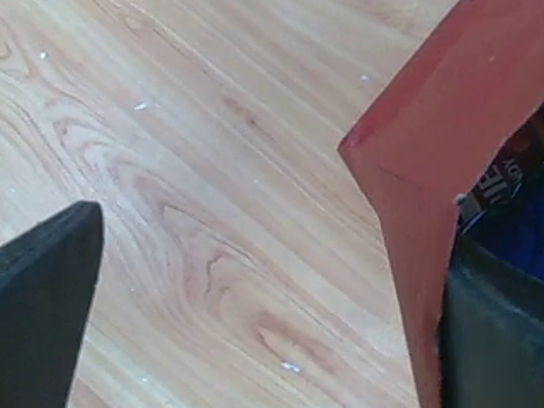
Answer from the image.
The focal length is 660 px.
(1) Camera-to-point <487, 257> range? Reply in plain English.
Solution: Seen from the camera, point <487, 257> lies at a depth of 11.0 cm.
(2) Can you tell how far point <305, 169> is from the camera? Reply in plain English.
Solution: Relative to the camera, point <305, 169> sits at a depth of 36.5 cm.
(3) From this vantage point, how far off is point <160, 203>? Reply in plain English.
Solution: The distance from the camera to point <160, 203> is 37.0 cm.
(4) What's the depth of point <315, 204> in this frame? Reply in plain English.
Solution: Point <315, 204> is at a depth of 36.6 cm.
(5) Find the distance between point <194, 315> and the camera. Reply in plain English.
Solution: The distance between the lens and point <194, 315> is 37.2 cm.
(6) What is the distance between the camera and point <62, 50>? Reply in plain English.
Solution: The distance between the lens and point <62, 50> is 37.0 cm.
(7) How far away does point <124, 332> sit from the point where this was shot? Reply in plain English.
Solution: Point <124, 332> is at a depth of 37.4 cm.
